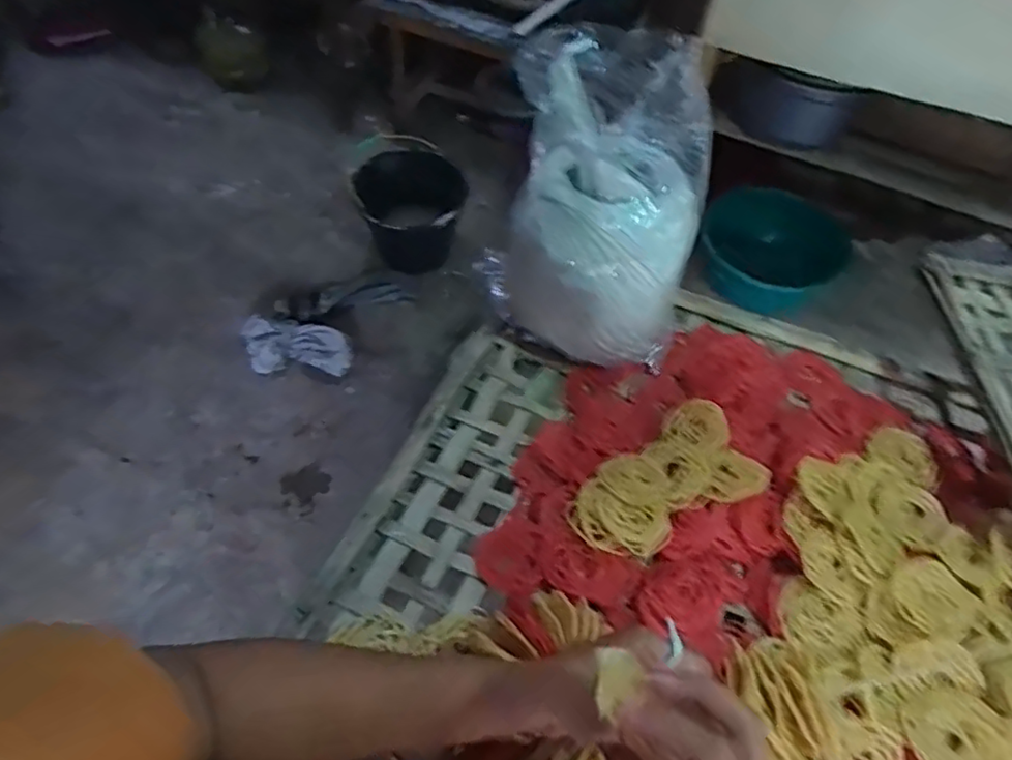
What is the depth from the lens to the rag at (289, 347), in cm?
178.9
